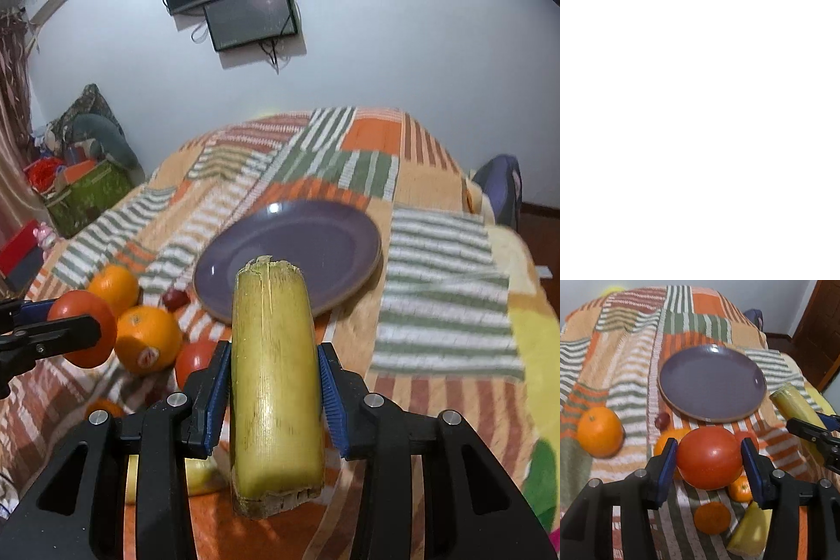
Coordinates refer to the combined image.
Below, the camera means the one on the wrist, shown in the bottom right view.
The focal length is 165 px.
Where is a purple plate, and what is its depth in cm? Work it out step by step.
Pixel: (710, 383)
Opposite edges: (663, 366), (762, 401)
Apparent span = √((762 - 663)² + (401 - 366)²) = 105 px
True span ≈ 18.8 cm
Depth = focal length · true span / apparent span = 165 · 18.8 / 105 = 29.5 cm
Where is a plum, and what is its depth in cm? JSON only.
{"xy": [662, 419], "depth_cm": 22.3}
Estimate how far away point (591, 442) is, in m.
0.155
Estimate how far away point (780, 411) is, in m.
0.181
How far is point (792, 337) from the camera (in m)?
1.984
